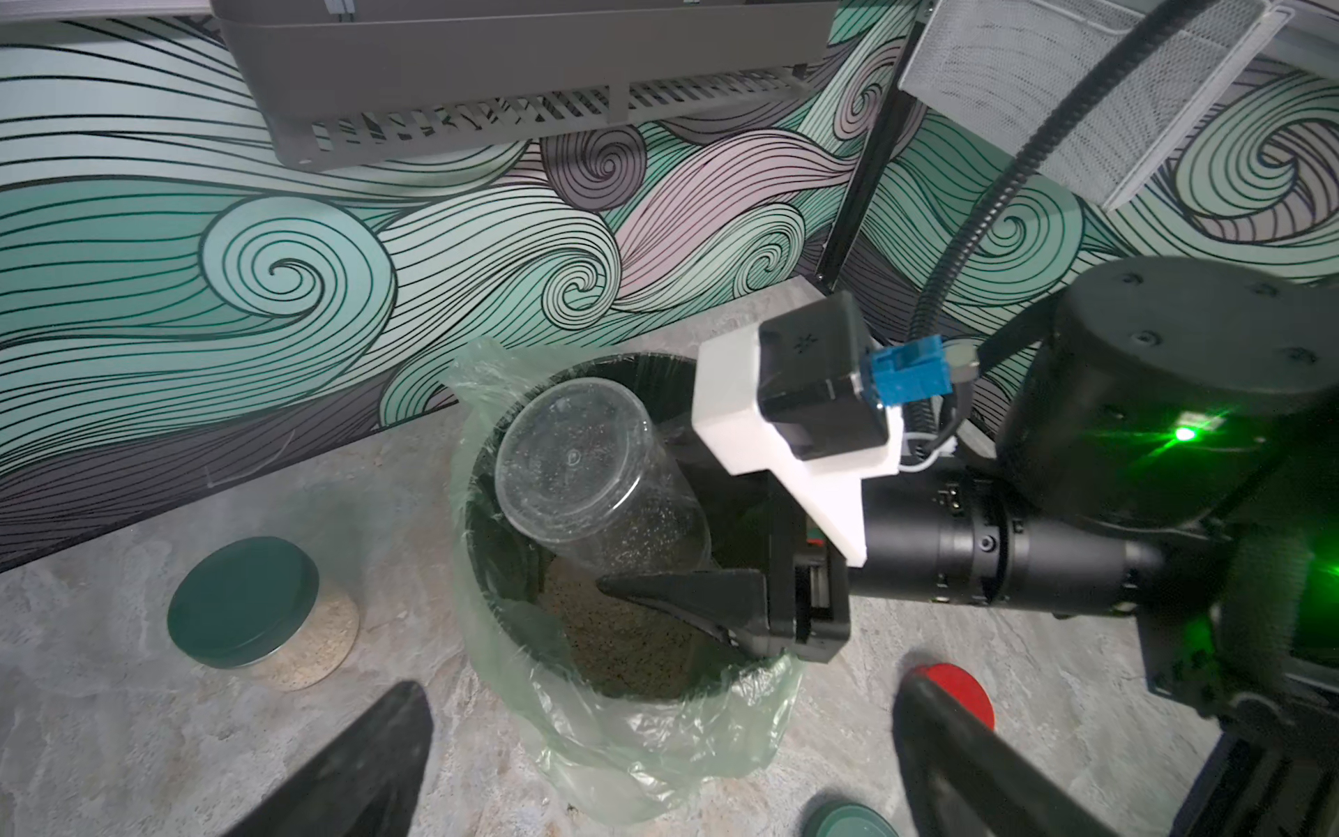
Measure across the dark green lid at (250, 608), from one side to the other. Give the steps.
Real size ≈ 8.5 cm
Edges: (202, 560), (284, 642)
Size in pixels = sqrt((284 - 202)^2 + (642 - 560)^2) = 116 px
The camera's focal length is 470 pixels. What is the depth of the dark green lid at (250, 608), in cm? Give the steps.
Depth = focal length * real size / size in pixels = 470 * 8.5 / 116 = 34.4 cm
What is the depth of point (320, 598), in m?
0.362
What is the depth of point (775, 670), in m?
0.199
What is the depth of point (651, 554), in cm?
19.9
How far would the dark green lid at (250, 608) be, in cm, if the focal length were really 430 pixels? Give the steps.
Depth = focal length * real size / size in pixels = 430 * 8.5 / 116 = 31.5 cm
